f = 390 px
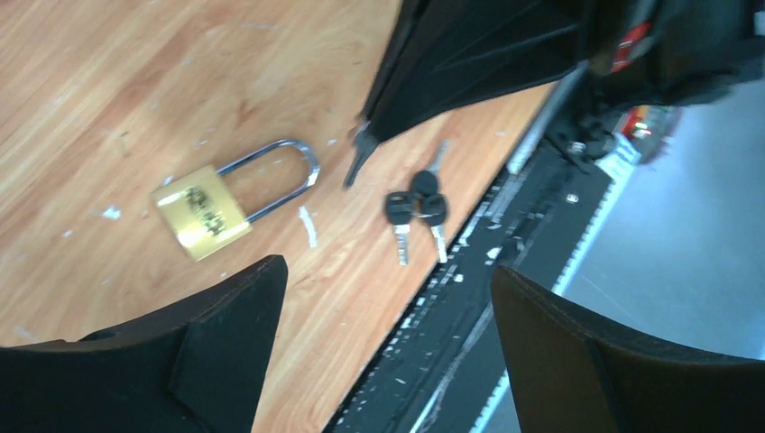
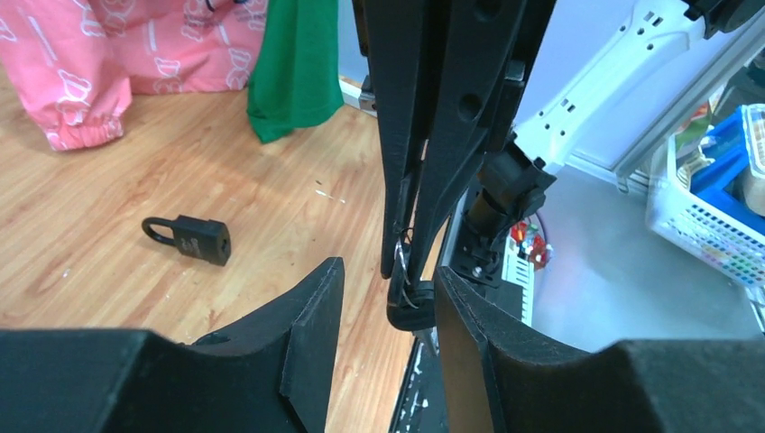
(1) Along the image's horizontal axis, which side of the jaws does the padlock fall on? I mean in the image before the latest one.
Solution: left
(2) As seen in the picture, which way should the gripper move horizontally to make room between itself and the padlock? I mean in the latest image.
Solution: right
